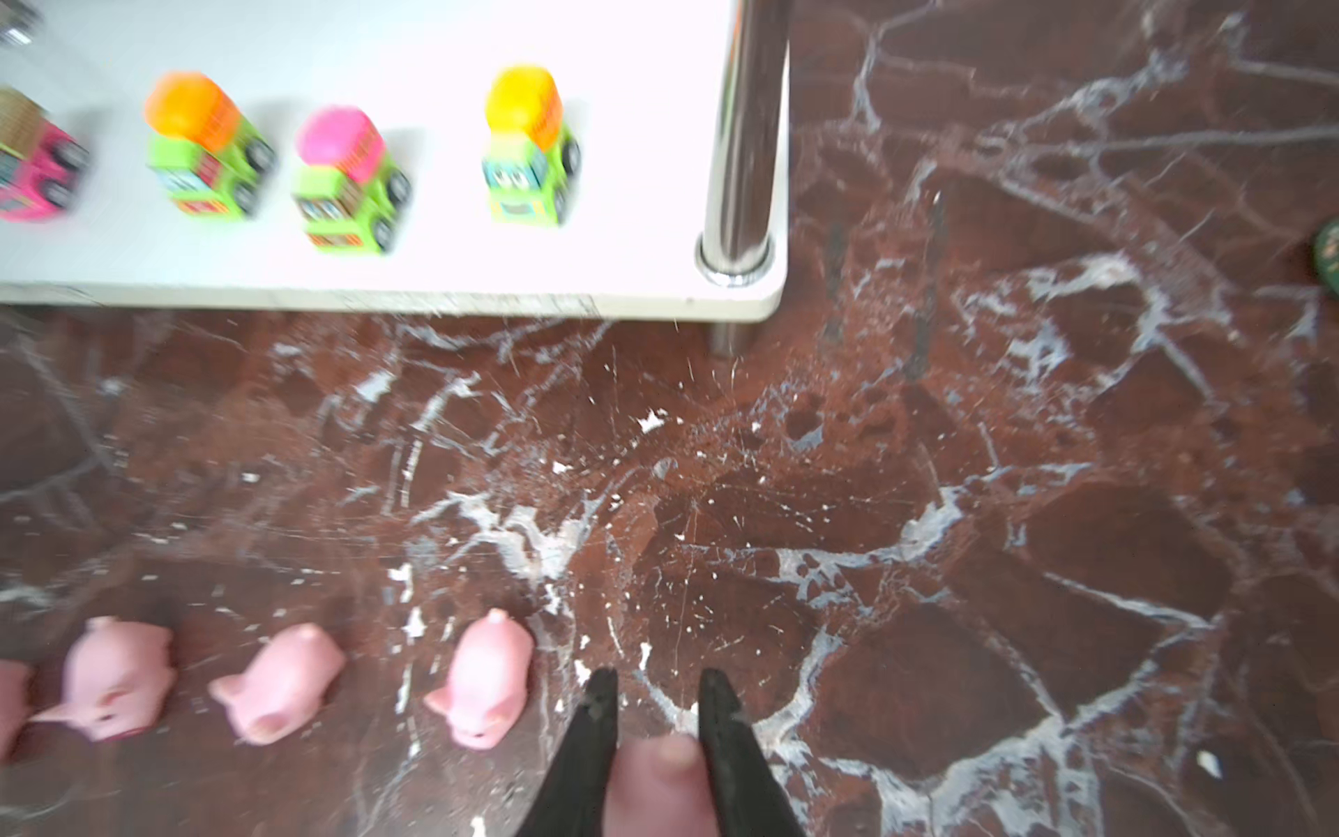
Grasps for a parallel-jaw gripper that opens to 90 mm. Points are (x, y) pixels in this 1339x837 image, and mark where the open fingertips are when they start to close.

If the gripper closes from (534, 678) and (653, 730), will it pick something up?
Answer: No

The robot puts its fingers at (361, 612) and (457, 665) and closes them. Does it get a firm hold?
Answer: No

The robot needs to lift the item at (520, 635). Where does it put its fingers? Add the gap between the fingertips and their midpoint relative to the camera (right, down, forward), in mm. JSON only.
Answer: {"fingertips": [[448, 645], [554, 702]], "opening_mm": 54, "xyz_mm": [-65, 101, 203]}

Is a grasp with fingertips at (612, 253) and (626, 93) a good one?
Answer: No

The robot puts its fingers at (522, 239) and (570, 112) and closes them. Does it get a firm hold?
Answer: Yes

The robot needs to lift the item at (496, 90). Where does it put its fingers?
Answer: [[473, 162], [605, 181]]

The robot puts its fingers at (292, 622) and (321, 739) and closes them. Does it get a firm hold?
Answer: Yes

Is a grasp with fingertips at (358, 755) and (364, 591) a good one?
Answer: No

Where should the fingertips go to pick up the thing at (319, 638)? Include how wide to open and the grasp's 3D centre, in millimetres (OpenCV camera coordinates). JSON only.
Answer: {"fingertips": [[282, 626], [333, 732]], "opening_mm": 53, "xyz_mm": [-155, 107, 212]}

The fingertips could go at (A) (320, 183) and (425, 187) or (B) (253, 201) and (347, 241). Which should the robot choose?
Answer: A

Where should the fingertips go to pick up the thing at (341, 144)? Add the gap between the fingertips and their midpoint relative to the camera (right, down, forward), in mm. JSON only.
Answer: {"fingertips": [[335, 280], [407, 137]], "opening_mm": 73, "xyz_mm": [-121, -88, 205]}

